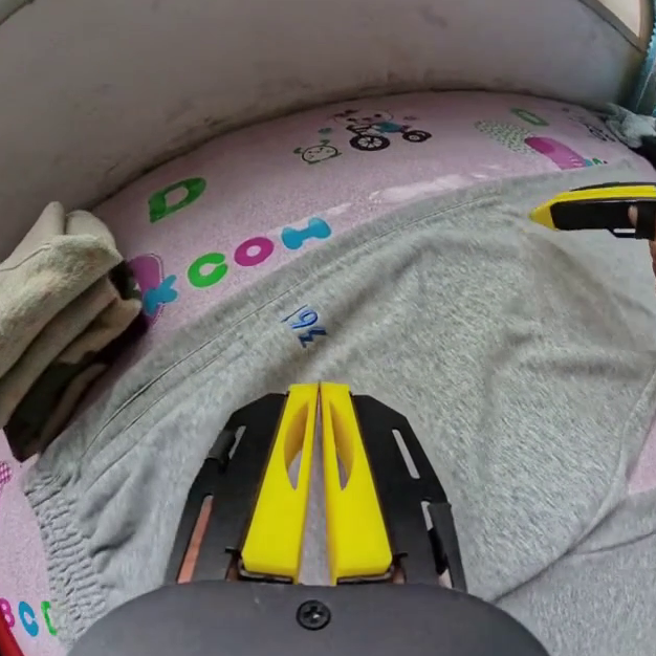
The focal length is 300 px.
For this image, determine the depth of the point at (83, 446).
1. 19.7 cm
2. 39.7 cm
1.
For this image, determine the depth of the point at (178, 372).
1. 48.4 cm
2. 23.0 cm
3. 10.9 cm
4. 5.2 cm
2.
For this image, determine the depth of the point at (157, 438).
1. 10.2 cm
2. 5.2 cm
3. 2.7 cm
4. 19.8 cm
4.
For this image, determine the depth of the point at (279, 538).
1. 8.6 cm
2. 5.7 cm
2.
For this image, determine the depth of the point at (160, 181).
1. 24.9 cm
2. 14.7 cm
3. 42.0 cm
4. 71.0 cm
3.
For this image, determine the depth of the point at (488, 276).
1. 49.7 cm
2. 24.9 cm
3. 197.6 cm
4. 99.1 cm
2.
